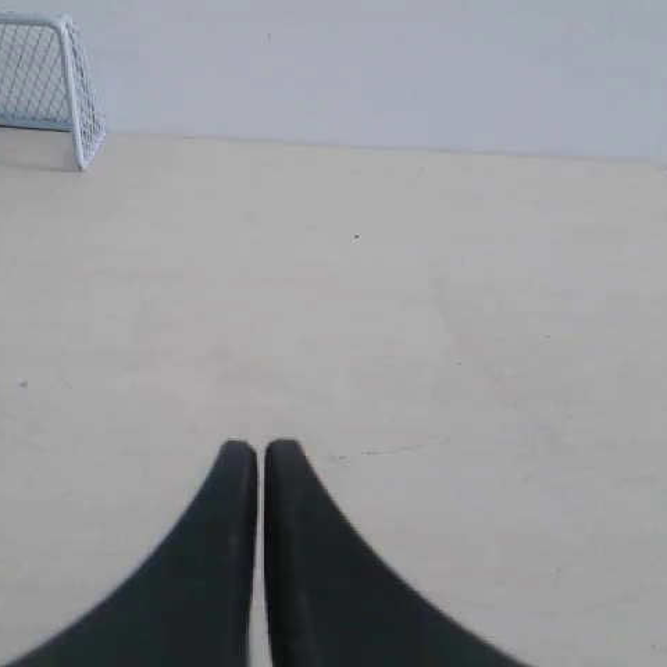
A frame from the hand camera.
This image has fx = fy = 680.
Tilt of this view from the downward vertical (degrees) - 52°
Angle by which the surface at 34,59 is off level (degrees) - 80°
